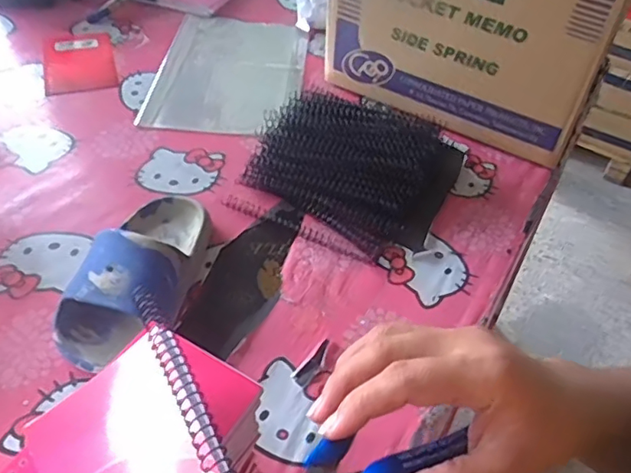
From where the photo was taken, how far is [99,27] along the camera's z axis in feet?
2.54

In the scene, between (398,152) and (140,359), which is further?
(398,152)

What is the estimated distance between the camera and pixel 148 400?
27.9cm

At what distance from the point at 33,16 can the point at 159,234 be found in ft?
1.54

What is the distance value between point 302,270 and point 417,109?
0.27m

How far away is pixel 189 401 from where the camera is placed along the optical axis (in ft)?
0.86

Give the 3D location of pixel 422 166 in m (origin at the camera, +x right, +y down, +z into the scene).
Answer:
(0.104, -0.068, 0.526)

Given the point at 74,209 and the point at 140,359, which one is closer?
the point at 140,359

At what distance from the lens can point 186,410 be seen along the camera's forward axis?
0.844 feet

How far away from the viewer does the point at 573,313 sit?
151.5 cm

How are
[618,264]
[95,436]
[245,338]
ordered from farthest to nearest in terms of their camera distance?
1. [618,264]
2. [245,338]
3. [95,436]

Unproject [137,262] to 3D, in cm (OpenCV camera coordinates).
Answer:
(-13.4, 1.9, 43.1)

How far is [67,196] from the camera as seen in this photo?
1.823 ft

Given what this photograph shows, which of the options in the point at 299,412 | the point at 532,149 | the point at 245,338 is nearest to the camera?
the point at 299,412

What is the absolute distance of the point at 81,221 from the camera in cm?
53.7

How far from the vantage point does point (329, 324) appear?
459 millimetres

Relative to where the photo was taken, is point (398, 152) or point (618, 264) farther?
point (618, 264)

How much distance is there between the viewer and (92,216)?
0.54 metres

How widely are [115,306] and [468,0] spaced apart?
43.2 cm

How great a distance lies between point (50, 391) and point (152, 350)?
0.579 feet

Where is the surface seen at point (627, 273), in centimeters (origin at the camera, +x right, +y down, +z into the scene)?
(96.7, 11.5, 162.1)

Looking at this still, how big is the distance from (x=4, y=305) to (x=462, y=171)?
0.45 meters

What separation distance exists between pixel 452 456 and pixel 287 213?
0.34 meters
